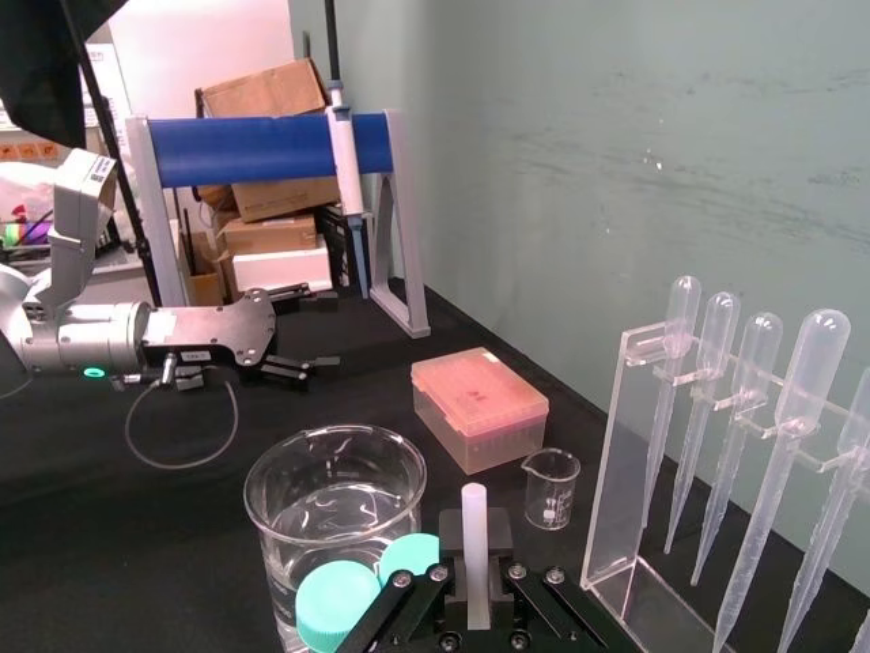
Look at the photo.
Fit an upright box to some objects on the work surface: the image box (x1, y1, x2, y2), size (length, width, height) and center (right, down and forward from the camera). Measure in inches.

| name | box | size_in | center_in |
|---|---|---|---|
| small glass beaker | [522, 448, 580, 531] | [1.6, 1.5, 2.0] | [3.5, 4.9, 16.0] |

